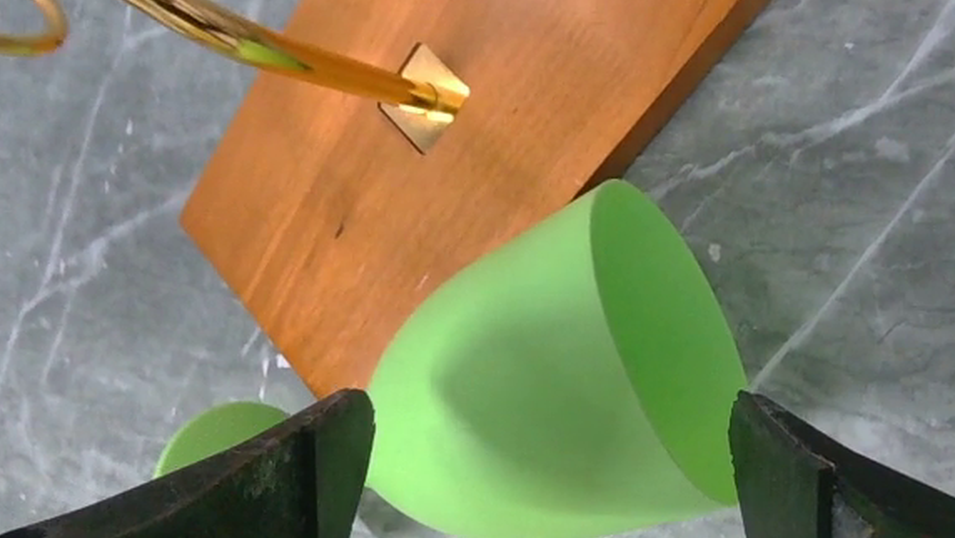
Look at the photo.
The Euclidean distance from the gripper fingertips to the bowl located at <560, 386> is 7 mm.
